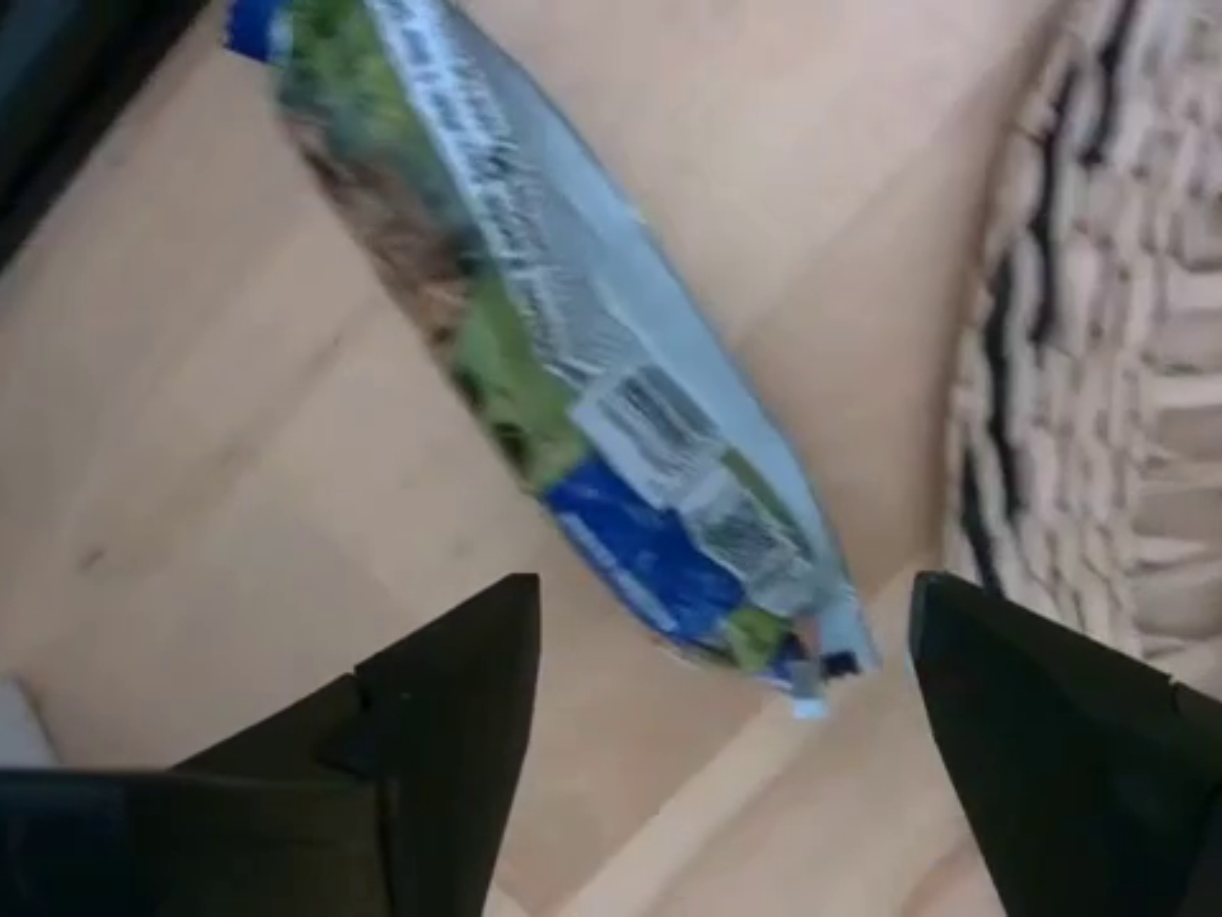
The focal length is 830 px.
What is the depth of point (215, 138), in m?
0.132
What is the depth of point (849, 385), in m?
0.136
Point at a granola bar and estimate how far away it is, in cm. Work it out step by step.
Position in the image: (566, 383)
Opposite edges: (464, 399), (665, 264)
Size in the image = √((665 - 464)² + (399 - 264)²) = 242 px
Actual size ≈ 3.6 cm
Distance from the camera = focal length × actual size / size in the image = 830 × 3.6 / 242 = 12.3 cm
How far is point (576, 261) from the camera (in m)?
0.115
